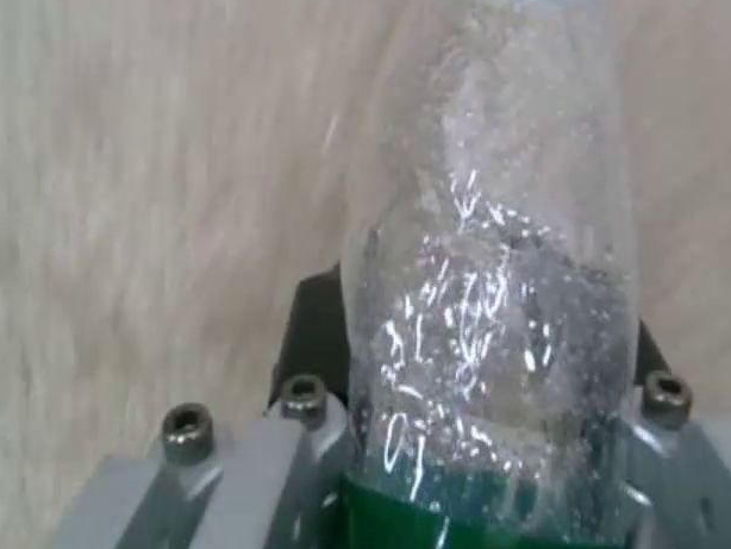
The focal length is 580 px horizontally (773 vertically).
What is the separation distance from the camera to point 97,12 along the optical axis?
0.233 meters

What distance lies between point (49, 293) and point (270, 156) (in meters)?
0.086

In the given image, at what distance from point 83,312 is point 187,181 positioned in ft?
0.160

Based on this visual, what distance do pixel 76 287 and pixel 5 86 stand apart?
0.241 feet

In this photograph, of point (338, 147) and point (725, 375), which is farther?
point (338, 147)

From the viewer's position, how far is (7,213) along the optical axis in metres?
0.219

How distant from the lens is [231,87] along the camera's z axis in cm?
21.7

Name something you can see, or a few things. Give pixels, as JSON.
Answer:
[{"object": "clear bottle", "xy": [497, 328]}]

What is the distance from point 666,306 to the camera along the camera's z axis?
178 millimetres

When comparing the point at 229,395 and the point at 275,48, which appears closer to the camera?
the point at 229,395

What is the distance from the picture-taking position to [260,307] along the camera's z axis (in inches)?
7.76

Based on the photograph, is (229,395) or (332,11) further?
(332,11)

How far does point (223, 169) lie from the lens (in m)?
0.211

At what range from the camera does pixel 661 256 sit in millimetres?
181

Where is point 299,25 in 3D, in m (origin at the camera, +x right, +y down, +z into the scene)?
(-0.024, -0.070, 0.220)

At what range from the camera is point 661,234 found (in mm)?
183

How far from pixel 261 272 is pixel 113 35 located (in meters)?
0.098

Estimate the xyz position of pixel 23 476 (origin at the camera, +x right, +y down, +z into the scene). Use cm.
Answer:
(-11.2, 5.0, 19.6)
